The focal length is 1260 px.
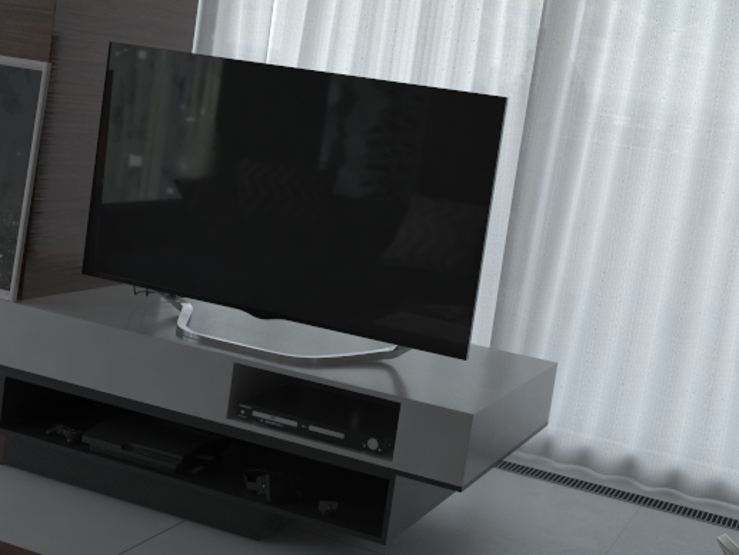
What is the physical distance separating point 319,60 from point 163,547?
226cm

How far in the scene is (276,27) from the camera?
4975mm

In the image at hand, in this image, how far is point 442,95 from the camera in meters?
3.33

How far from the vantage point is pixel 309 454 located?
131 inches

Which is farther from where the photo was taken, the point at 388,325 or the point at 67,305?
the point at 67,305

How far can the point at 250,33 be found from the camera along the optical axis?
5028 mm

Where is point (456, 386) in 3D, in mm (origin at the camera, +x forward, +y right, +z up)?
(3424, 235, -293)

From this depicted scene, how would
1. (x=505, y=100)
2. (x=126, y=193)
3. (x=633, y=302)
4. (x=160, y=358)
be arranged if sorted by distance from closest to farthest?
(x=505, y=100) < (x=160, y=358) < (x=126, y=193) < (x=633, y=302)

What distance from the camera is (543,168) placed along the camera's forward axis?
4.63 metres

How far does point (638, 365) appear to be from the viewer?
4537 mm

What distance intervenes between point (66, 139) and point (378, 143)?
1.00 metres

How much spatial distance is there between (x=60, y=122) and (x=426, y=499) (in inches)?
60.2

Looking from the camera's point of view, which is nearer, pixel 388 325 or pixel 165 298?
pixel 388 325

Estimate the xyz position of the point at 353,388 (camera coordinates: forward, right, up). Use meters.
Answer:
(3.27, -0.04, -0.28)

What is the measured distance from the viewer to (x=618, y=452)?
458cm

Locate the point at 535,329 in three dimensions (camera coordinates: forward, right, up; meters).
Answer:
(4.65, 0.61, -0.19)

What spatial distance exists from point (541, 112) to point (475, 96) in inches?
52.5

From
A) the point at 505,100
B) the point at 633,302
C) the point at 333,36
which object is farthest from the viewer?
the point at 333,36

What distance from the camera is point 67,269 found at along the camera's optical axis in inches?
153

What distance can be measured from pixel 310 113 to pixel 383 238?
0.40 meters

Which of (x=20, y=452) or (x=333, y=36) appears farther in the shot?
(x=333, y=36)

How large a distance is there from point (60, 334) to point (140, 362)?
0.28 metres

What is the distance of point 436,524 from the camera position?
12.6 feet
